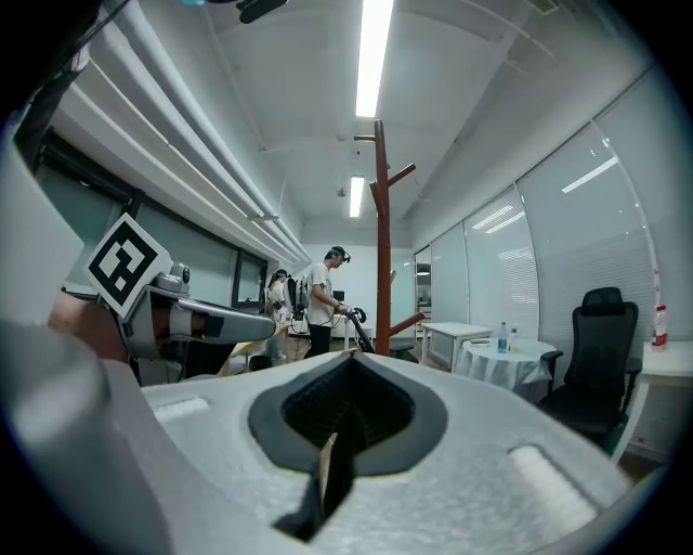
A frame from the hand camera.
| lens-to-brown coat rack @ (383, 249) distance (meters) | 0.4 |
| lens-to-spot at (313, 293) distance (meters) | 1.8 |
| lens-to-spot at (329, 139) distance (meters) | 2.0 |
